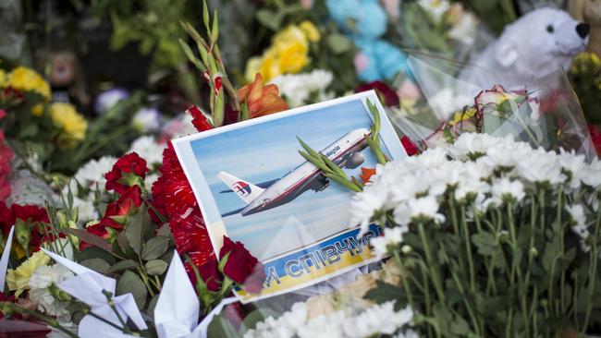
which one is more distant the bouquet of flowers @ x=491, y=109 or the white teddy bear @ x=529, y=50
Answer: The white teddy bear
